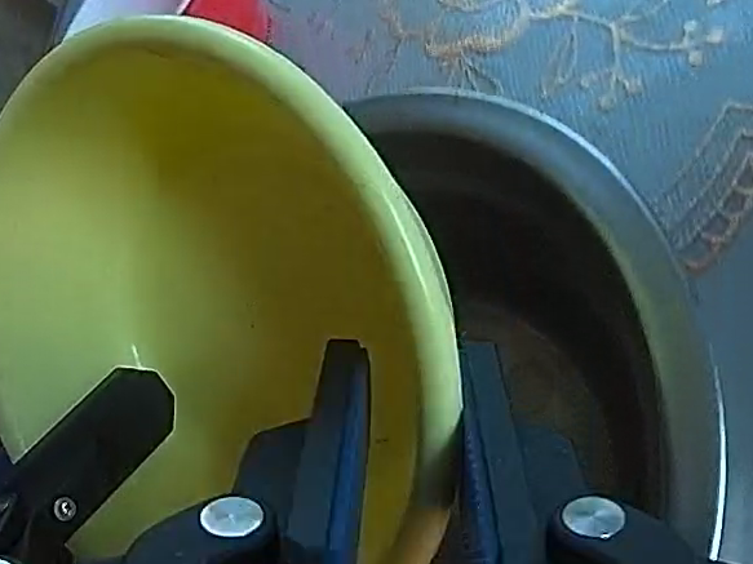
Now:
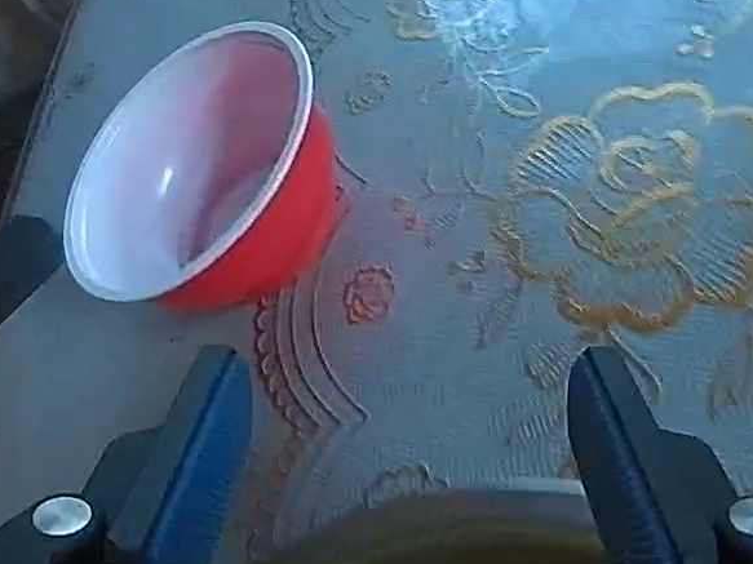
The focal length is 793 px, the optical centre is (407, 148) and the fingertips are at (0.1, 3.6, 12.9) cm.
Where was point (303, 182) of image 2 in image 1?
[223, 0]
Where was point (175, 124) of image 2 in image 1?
out of view
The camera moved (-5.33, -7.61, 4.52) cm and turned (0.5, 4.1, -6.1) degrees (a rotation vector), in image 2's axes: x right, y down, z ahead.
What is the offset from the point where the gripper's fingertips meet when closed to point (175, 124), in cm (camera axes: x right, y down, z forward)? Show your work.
In image 1: out of view, so can't triangulate
Estimated depth ≈ 31.1 cm
Right of the camera ≈ -9.4 cm
Down from the camera ≈ -1.0 cm
Offset = (right, down, depth) - fingertips = (-9.4, -1.0, 31.1) - (0.1, 3.6, 12.9) = (-9.5, -4.6, 18.2) cm
Between the fingers? no
